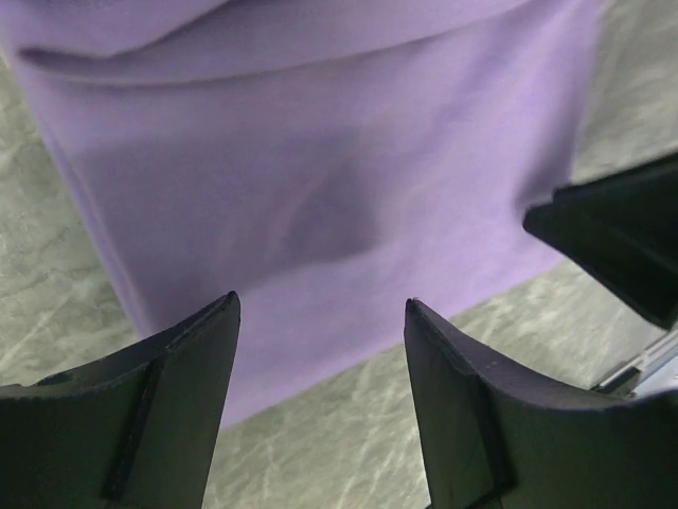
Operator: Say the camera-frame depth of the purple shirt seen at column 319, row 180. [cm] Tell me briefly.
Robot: About 16.5 cm from the camera.
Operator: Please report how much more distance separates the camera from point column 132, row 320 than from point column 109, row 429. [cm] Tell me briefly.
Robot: It's 8.7 cm deeper.
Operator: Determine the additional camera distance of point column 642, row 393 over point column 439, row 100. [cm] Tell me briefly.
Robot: 43.4 cm more distance.
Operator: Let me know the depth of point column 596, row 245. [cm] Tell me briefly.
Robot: 18.6 cm.
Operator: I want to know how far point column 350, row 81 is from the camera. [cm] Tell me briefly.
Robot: It's roughly 15.2 cm from the lens.
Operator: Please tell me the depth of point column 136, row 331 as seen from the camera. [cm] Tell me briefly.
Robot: Close to 15.6 cm.
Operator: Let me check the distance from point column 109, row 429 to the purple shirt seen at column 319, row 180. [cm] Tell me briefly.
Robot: Close to 11.8 cm.
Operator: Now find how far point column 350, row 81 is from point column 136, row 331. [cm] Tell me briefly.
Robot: roughly 12.3 cm
